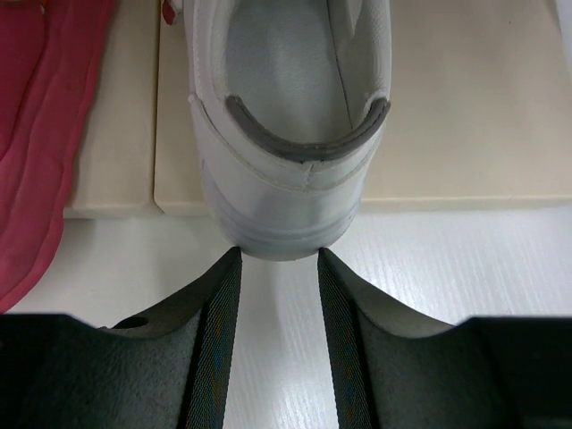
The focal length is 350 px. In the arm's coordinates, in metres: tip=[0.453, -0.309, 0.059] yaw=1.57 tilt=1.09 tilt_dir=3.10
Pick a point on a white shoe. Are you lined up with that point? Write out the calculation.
White shoe: pixel (290, 75)
Going straight down, the gripper lands at: (278, 259)
Error right in the picture ≈ 0.004 m
Error up in the picture ≈ 0.083 m
Picture right, in the arm's axes = (cos(yaw), sin(yaw)) = (cos(1.57), sin(1.57)) = (0.001, 1.000)
Picture up, in the arm's axes = (-sin(yaw), cos(yaw)) = (-1.000, 0.001)
Move = error right × picture right + error up × picture up = 0.004 × (0.001, 1.000) + 0.083 × (-1.000, 0.001) = (-0.083, 0.004) m
New position = tip + move = (0.453, -0.309) + (-0.083, 0.004) = (0.370, -0.305) m
Length of the move = √((-0.083)² + 0.004²) = 0.083 m
Lined up (within 0.02 m)? 0.083 ≥ 0.02, so no
